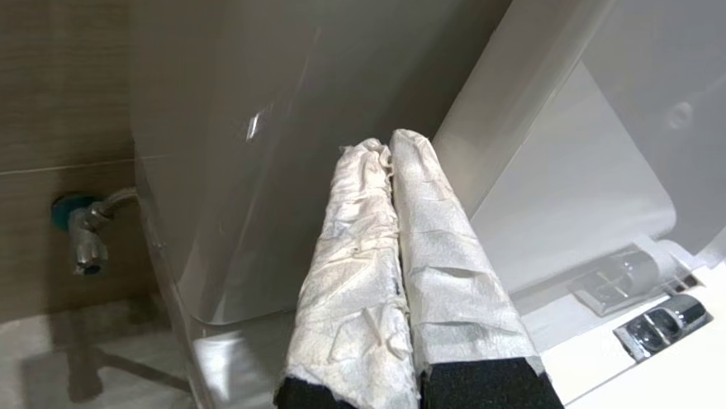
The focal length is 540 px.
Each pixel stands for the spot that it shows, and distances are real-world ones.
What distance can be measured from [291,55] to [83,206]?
44.6cm

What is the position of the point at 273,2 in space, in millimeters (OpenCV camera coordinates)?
(-24, -54, 140)

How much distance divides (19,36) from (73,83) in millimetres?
54

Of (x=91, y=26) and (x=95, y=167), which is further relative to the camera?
(x=95, y=167)

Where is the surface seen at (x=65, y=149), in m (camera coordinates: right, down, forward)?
(-0.264, -0.049, 0.457)

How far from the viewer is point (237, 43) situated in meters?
0.155

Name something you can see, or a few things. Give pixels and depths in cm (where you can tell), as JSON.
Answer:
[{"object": "cistern", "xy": [238, 112], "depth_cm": 16.8}, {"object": "chrome hinges", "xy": [658, 318]}]

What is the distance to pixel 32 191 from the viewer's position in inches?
18.90

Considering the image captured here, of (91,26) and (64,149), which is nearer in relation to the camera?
(91,26)

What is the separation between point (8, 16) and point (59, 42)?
0.037 meters

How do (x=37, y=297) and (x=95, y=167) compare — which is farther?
(x=37, y=297)

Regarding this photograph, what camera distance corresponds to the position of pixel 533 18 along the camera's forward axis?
14.6 cm

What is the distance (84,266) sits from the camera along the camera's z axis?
1.610 feet

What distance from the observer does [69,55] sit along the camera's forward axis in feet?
1.278

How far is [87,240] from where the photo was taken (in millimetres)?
497

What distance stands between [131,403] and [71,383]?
0.074 metres

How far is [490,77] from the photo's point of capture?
0.160m

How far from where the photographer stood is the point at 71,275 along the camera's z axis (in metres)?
0.606
